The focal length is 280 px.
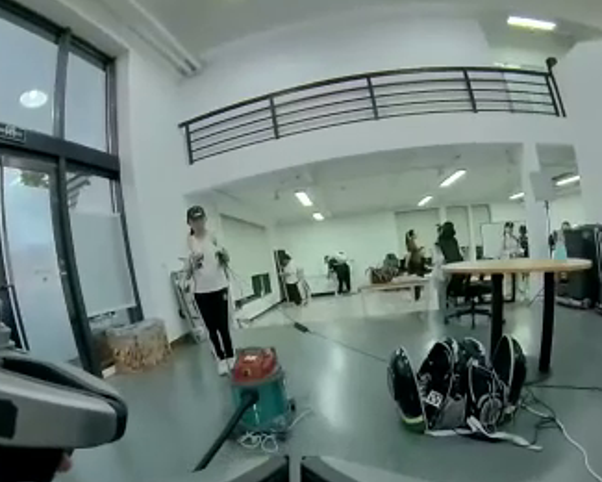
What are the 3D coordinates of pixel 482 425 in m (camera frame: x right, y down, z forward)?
(0.857, 0.782, 0.969)

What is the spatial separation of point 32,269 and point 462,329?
4426 millimetres

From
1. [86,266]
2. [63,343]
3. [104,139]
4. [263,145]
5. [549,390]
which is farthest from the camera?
[263,145]

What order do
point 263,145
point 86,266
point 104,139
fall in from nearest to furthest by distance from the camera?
point 86,266, point 104,139, point 263,145

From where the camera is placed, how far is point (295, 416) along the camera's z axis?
1404 millimetres

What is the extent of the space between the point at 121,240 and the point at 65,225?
902mm

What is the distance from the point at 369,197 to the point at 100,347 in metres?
5.309

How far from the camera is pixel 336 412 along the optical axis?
4.615 feet

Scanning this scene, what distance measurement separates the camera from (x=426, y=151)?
4155 millimetres

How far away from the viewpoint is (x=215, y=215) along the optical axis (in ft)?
17.576

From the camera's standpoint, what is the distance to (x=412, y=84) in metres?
4.129

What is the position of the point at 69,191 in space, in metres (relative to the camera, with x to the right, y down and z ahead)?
(-2.587, -0.716, 2.740)

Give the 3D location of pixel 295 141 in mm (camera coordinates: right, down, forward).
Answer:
(-77, -1480, 4292)

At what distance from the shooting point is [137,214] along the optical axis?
3.450 meters

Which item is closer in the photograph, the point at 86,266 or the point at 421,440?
the point at 421,440

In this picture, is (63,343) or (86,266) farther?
(86,266)

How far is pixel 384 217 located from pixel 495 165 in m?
2.395

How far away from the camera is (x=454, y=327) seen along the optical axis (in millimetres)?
2804

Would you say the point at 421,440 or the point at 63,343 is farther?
the point at 63,343

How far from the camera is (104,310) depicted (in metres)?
2.896

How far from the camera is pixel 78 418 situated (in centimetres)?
8.5

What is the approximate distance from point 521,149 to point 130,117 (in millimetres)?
5474

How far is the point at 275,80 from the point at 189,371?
14.485 feet
